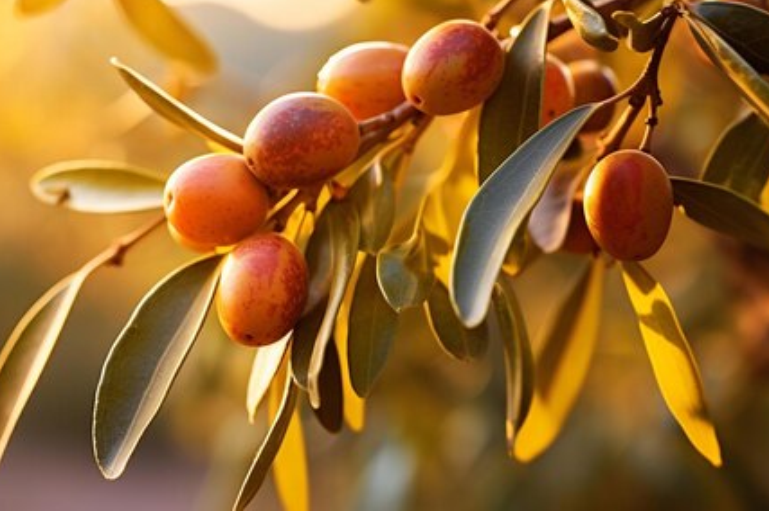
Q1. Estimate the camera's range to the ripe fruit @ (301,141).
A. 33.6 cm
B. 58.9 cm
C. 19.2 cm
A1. A

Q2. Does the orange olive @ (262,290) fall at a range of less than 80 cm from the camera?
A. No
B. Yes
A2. B

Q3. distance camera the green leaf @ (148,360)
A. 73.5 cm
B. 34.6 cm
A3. B

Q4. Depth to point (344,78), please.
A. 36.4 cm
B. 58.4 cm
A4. A

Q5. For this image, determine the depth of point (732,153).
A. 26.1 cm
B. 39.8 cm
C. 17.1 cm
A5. B

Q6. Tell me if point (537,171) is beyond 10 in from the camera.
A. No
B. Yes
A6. B

